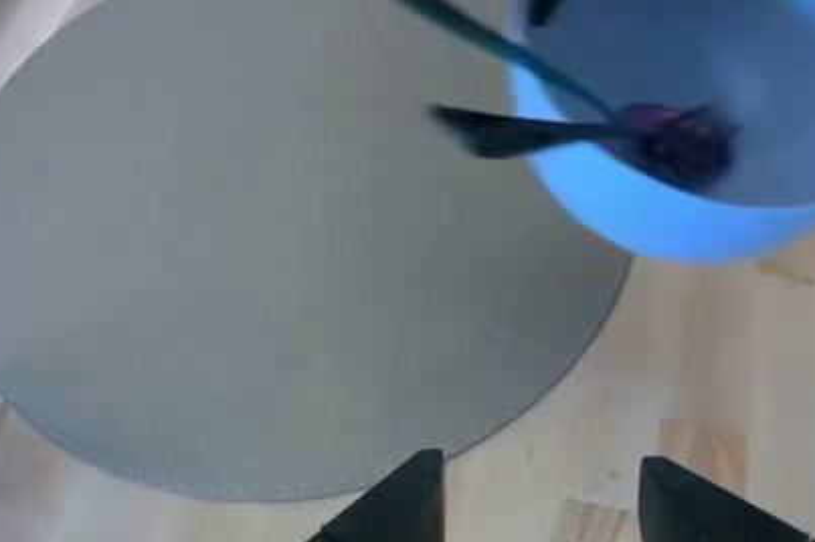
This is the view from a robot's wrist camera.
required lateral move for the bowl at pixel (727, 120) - Right
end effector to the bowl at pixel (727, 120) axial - 217 millimeters
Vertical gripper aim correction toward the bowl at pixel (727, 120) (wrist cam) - Up
